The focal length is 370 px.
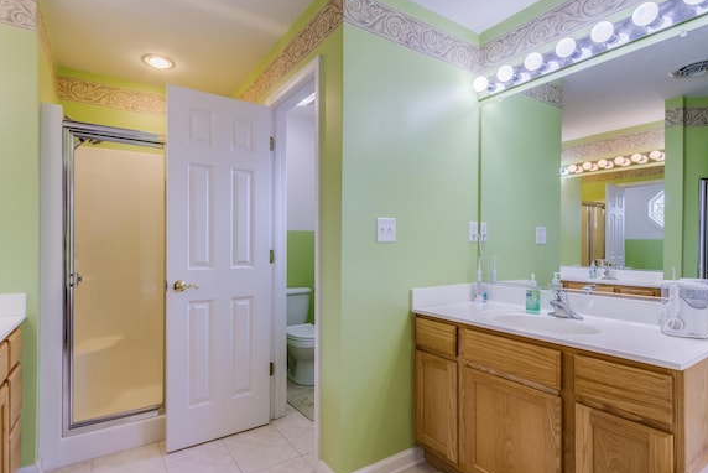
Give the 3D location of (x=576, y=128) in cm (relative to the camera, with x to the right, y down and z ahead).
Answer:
(113, -55, 193)

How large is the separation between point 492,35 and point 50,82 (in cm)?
263

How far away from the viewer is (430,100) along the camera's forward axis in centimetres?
200

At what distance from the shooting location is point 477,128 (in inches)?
87.7

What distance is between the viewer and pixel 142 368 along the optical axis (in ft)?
7.74

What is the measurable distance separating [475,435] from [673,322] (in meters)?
0.87

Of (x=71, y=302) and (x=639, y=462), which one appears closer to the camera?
(x=639, y=462)

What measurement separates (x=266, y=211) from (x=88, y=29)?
141 cm

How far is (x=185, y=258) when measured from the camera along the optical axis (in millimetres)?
2047

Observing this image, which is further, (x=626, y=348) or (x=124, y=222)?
(x=124, y=222)

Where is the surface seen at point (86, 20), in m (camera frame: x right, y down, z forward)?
(-1.47, -1.18, 2.03)

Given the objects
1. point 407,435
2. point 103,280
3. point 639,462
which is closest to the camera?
point 639,462

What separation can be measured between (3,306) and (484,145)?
2.57m

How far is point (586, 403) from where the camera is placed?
124cm

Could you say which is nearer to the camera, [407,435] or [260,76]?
[407,435]

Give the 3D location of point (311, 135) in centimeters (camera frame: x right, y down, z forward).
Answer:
(-43, -100, 372)

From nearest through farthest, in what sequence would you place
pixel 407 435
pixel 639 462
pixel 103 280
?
pixel 639 462 → pixel 407 435 → pixel 103 280

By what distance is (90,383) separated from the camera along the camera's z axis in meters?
2.13

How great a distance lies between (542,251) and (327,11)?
5.44 feet

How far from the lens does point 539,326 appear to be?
172 centimetres

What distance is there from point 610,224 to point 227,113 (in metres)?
2.14

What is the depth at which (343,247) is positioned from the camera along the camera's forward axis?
169 cm

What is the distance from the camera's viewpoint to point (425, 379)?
1.83 metres
